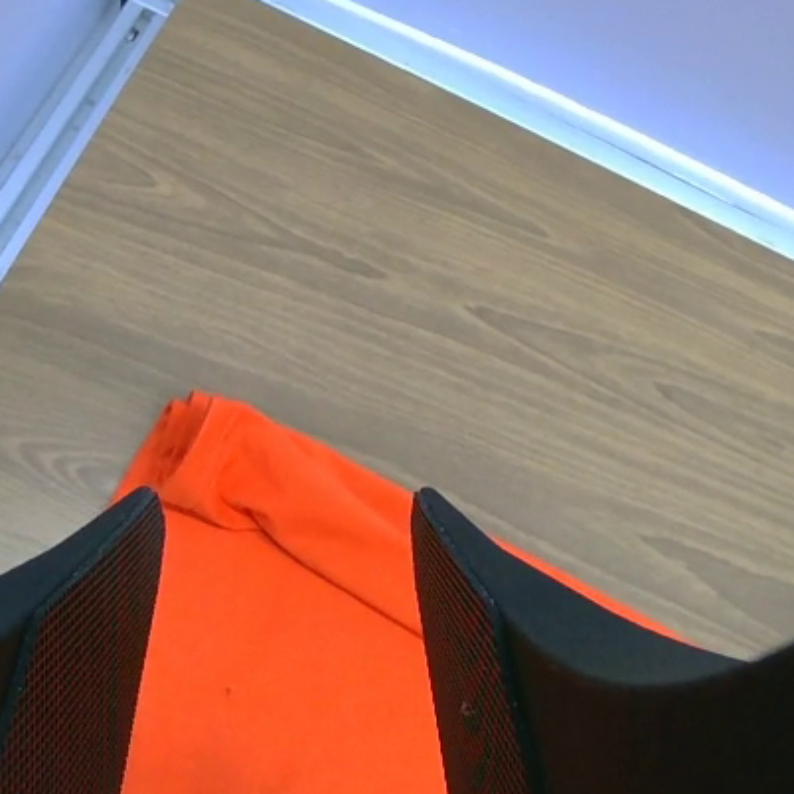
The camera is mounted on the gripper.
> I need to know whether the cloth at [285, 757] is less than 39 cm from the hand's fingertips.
Yep.
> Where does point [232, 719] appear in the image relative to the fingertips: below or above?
Below.
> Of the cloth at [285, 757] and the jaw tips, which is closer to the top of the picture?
The jaw tips.
